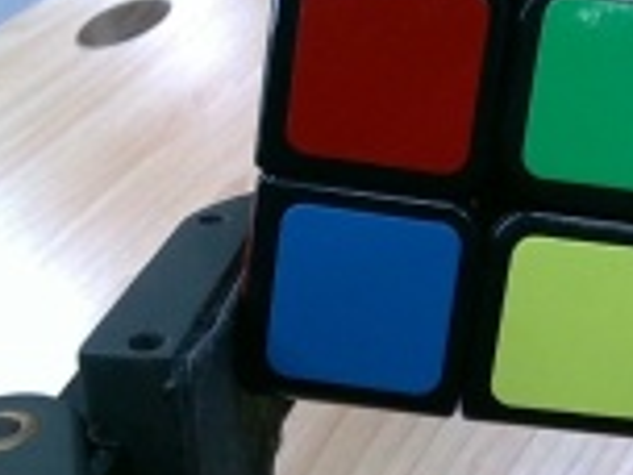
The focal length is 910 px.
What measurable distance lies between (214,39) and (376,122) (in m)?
0.355

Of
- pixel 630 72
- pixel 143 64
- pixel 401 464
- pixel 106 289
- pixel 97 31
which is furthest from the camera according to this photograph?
pixel 97 31

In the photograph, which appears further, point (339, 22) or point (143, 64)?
point (143, 64)

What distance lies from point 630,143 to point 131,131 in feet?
1.049

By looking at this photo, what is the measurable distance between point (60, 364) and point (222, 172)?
0.298 ft

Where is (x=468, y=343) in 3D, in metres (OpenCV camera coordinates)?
(0.014, 0.010, 0.081)

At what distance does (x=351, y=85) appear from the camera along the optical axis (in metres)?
0.078

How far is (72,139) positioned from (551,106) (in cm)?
33.5

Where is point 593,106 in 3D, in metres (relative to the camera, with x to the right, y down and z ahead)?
(0.024, -0.011, 0.076)

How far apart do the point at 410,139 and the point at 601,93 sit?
0.056 feet

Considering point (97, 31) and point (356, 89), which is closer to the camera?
point (356, 89)

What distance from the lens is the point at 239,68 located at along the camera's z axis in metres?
0.392

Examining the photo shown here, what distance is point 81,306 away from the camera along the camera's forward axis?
0.981 ft

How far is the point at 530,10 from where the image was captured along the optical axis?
7.5cm

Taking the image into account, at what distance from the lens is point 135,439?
7.6 cm

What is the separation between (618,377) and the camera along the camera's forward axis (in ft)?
0.260

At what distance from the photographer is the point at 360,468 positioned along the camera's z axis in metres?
0.215

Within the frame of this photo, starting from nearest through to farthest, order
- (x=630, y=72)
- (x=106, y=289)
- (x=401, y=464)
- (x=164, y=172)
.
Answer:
1. (x=630, y=72)
2. (x=401, y=464)
3. (x=106, y=289)
4. (x=164, y=172)

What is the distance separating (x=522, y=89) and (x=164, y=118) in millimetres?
313

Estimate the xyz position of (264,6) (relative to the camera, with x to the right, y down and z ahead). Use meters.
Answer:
(-0.023, -0.109, 0.434)

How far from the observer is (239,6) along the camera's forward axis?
443 mm

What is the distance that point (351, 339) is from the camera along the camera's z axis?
0.270ft

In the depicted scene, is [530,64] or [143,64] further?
[143,64]
